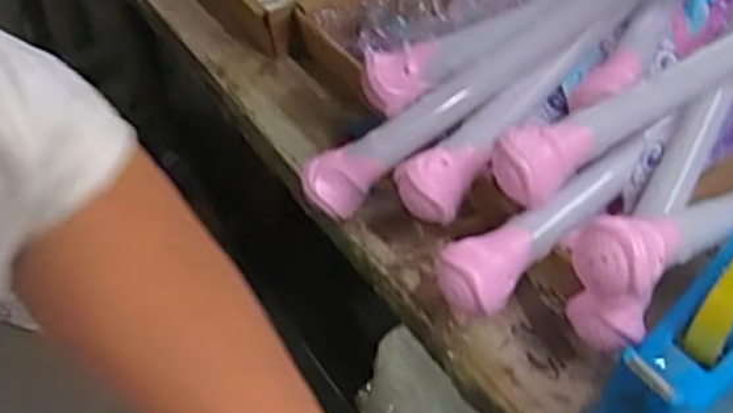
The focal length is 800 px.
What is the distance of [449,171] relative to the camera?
0.58 metres

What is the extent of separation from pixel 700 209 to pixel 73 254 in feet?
1.29

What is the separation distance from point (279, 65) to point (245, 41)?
0.05 metres

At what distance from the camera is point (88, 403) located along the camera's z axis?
1.23m

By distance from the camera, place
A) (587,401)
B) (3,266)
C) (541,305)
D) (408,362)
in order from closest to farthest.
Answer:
(3,266) → (587,401) → (541,305) → (408,362)

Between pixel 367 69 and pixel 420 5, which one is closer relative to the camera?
pixel 367 69

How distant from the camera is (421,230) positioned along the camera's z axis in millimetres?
647

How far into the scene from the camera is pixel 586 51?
625mm

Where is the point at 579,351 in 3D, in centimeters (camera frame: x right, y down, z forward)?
(15.7, 10.7, 57.7)

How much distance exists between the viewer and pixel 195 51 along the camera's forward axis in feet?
2.77

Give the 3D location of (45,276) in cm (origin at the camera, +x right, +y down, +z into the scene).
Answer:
(-12.5, 2.8, 33.3)

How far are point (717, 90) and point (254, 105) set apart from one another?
40.6 cm

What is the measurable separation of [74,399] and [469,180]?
861 mm

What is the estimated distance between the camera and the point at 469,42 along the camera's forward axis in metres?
0.61

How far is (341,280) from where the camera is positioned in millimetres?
1467

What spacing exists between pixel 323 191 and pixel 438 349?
0.15 meters

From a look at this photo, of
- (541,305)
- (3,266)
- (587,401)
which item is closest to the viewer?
(3,266)

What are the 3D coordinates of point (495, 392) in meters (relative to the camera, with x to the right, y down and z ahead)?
(0.091, 0.131, 0.556)

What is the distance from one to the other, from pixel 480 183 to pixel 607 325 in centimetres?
17.0

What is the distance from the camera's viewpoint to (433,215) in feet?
1.89

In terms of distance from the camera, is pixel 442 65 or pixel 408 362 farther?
pixel 408 362

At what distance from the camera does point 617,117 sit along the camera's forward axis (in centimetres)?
56.3

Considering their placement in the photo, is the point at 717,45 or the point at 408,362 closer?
the point at 717,45
